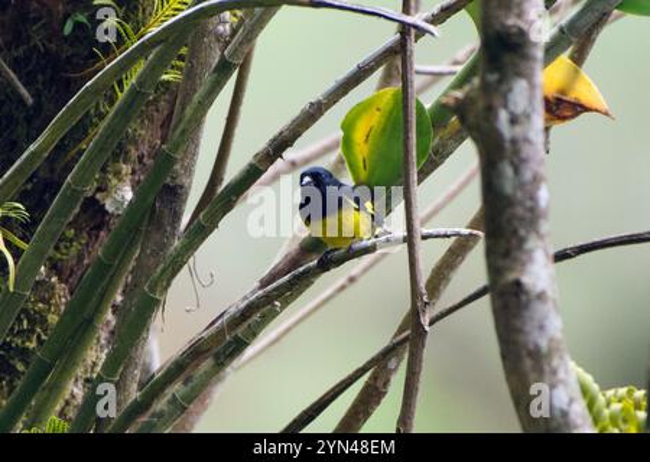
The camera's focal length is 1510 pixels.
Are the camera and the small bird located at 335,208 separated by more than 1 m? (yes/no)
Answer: yes
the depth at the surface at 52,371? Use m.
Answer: 1.293 m or so.
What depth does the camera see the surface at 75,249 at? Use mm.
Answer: Roughly 1492 mm.
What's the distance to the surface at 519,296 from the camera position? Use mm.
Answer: The depth is 843 mm.
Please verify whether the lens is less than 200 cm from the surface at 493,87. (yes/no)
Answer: yes
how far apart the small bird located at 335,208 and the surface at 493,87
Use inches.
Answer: approx 35.9 in
